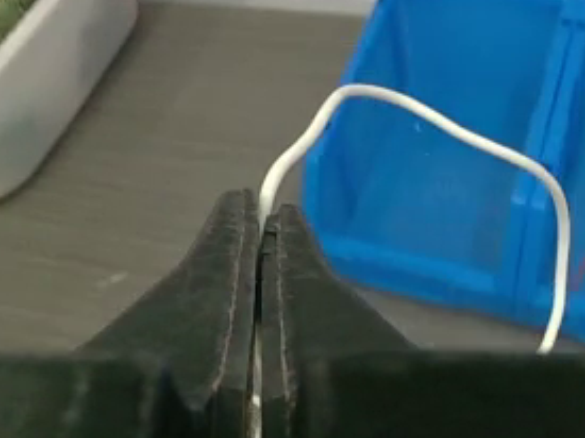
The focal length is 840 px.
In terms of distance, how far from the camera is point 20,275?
0.69 metres

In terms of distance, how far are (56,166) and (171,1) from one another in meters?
0.23

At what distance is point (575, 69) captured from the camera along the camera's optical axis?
0.57 m

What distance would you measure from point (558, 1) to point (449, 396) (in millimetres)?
633

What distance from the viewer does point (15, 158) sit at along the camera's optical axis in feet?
2.34

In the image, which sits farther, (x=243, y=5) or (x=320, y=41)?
(x=243, y=5)

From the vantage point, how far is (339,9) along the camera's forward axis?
0.82 meters

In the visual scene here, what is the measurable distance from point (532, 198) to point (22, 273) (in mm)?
414

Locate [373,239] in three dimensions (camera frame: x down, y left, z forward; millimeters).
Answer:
(14, -62, 650)

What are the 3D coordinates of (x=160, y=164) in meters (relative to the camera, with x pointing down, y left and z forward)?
(-0.049, 0.117, 0.736)

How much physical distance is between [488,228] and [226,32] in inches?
13.40

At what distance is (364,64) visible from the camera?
0.63 m

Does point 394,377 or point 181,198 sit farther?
point 181,198

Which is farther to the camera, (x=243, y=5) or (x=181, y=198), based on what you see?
(x=243, y=5)

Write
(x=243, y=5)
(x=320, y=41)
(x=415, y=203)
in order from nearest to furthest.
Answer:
(x=415, y=203), (x=320, y=41), (x=243, y=5)

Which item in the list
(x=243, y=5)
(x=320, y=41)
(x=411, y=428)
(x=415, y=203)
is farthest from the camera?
(x=243, y=5)

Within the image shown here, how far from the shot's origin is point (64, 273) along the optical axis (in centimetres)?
68.6

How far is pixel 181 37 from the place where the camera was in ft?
2.71

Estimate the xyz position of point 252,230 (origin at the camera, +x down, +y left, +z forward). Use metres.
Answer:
(0.002, 0.006, 0.127)

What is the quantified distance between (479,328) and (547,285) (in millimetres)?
72

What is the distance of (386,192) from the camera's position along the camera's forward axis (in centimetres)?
67.2

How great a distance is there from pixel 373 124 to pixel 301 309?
0.58 m

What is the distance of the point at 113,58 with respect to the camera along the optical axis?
0.82 m
